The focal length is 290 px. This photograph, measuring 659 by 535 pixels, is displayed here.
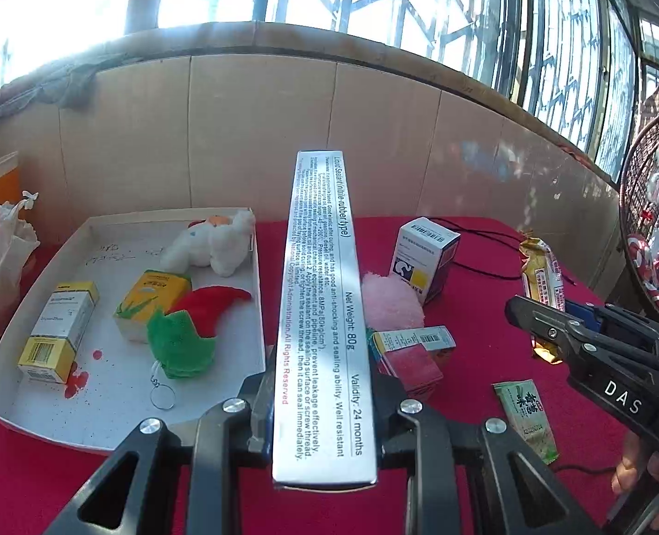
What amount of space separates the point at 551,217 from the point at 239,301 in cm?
100.1

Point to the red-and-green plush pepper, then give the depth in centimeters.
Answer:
[191,330], 17.2 centimeters

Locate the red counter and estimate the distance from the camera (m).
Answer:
(478,357), 0.246 m

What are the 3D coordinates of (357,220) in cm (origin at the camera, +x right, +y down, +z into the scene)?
(4.6, -7.8, 46.8)

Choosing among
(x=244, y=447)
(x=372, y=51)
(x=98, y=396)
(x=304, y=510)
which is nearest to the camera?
(x=244, y=447)

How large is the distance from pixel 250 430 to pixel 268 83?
38.2cm

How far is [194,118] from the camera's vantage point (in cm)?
30.4

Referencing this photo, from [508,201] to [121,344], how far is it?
0.80 meters

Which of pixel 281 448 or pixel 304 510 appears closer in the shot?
pixel 281 448

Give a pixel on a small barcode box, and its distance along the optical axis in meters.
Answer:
[414, 339], 0.212 meters

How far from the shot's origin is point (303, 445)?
67mm

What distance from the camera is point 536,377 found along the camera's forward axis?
0.23 metres

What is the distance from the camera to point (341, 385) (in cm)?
7.9

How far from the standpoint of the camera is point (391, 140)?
424 millimetres

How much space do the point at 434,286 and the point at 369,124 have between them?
0.872ft

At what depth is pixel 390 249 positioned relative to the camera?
0.40m

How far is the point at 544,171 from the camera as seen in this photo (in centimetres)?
61.4

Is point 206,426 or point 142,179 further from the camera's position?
point 142,179

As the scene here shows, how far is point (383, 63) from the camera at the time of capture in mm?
381

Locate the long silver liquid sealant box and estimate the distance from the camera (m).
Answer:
(323, 316), 0.094 m

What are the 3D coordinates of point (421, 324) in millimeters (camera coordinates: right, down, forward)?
(78, 48, 232)
